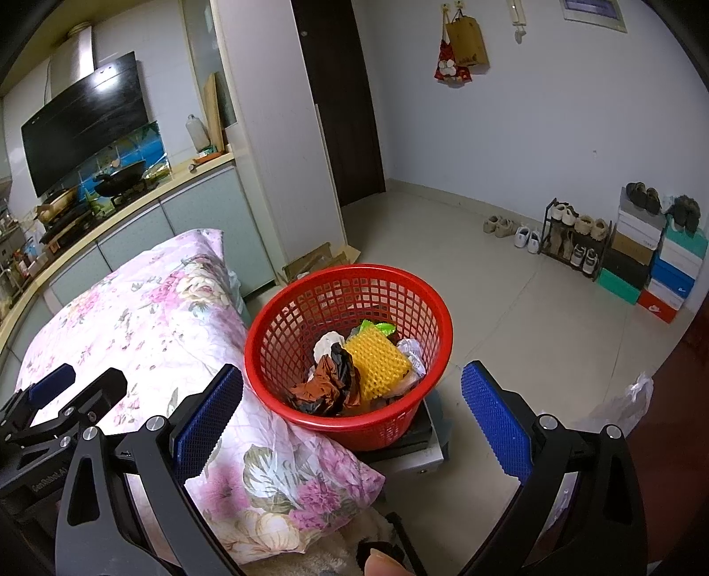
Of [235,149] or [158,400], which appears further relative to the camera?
[235,149]

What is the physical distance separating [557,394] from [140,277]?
1.254 meters

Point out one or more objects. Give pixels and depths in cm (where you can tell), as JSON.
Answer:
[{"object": "green scrap", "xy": [382, 327]}, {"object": "red mesh basket", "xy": [284, 328]}, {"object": "shoe rack", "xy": [572, 239], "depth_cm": 109.8}, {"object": "pink floral quilt", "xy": [146, 319], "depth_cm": 29.2}, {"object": "yellow foam net", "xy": [377, 361]}, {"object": "clear plastic bag", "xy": [629, 395]}]

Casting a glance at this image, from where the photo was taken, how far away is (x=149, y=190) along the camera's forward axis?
37.13 inches

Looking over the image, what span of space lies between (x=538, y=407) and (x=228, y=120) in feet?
5.369

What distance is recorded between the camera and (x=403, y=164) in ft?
7.037

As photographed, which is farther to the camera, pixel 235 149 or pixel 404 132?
pixel 404 132

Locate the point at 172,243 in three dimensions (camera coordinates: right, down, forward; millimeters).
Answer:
(-418, -112, 527)

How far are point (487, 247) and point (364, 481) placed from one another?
60.80 inches

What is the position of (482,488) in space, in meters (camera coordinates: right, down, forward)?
(0.381, 0.577, 0.574)

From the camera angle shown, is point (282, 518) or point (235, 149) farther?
point (235, 149)

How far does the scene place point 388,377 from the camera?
27.1cm

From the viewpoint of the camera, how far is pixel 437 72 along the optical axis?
4.233 feet

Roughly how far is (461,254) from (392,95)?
1410 millimetres

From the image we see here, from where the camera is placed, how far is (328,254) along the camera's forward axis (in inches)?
49.68

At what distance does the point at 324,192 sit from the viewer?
1.113 meters

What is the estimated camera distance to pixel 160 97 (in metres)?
0.991

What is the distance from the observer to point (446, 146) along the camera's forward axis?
1.707 m
